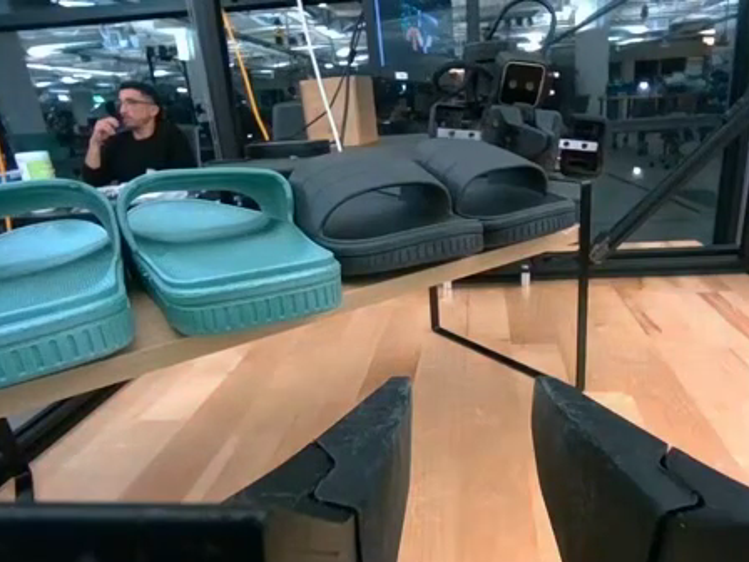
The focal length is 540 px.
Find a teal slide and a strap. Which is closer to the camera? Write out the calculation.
Teal slide: pixel (238, 275), depth ≈ 23.1 cm
Strap: pixel (338, 176), depth ≈ 32.7 cm
Depths: 23.1 < 32.7
Answer: teal slide
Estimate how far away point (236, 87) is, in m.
1.18
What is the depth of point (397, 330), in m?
0.63
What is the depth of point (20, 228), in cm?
33.5
